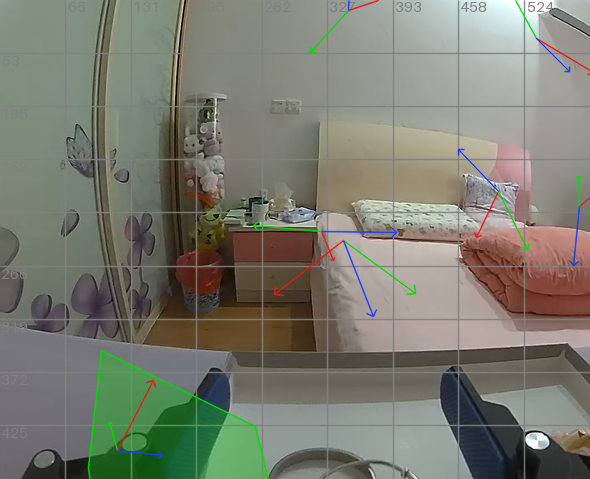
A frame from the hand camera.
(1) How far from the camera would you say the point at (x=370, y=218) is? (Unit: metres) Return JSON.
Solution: {"estimate_m": 1.72}
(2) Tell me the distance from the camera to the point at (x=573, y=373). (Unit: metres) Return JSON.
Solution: {"estimate_m": 0.23}
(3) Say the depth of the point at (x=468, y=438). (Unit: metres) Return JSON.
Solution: {"estimate_m": 0.08}
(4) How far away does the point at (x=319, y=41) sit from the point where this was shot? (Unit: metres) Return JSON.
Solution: {"estimate_m": 1.88}
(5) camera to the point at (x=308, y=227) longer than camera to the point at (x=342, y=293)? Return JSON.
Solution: {"estimate": true}
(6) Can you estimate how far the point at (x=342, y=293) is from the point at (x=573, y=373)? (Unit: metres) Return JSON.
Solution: {"estimate_m": 0.92}
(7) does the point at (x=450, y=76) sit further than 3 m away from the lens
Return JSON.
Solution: {"estimate": false}
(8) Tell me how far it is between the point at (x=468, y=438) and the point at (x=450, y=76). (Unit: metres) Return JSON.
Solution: {"estimate_m": 2.36}
